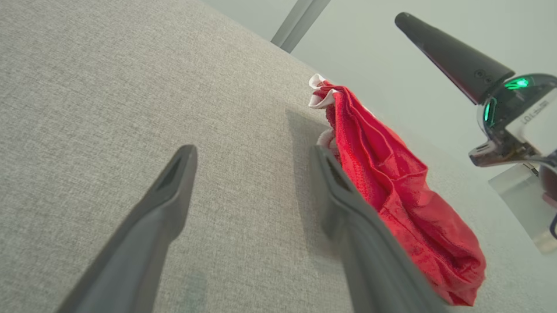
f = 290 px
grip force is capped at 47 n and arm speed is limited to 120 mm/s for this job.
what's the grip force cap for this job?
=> the grip force is capped at 47 n.
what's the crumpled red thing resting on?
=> it's resting on the grey textured surface.
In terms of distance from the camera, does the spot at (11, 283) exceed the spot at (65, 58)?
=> no
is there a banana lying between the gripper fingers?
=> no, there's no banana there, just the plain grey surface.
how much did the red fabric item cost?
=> i can't tell its price from a photo.
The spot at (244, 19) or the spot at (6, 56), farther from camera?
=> My answer is the spot at (244, 19).
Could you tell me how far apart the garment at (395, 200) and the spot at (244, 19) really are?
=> Just about 640 millimeters.
